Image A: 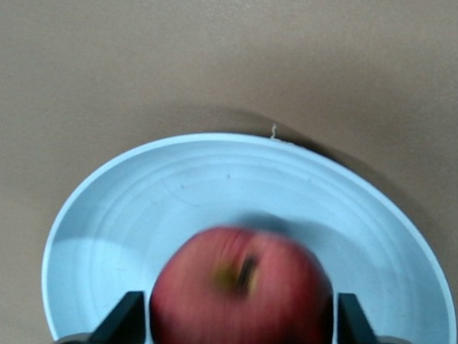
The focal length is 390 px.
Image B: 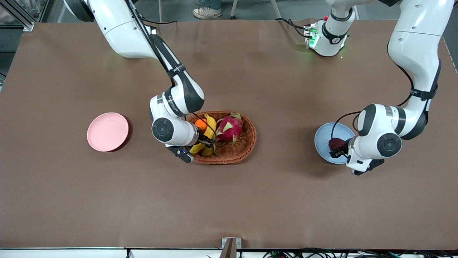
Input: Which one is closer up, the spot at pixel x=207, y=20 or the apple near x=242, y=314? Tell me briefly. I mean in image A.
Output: The apple near x=242, y=314.
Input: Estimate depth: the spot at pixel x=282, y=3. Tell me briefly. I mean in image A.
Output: Depth: 6.1 inches.
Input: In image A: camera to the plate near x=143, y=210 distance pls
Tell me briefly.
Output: Roughly 7.7 inches from the viewpoint.
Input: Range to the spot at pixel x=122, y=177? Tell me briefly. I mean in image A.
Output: That's 7.2 inches.
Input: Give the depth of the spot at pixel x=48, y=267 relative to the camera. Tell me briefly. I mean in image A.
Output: It's roughly 7.8 inches from the lens.
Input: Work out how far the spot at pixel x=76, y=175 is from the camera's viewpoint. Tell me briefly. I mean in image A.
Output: The depth is 8.2 inches.
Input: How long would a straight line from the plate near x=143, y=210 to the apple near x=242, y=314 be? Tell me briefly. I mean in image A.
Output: About 3.5 inches, straight-line.
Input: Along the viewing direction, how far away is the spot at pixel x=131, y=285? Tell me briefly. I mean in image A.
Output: Close to 8.6 inches.
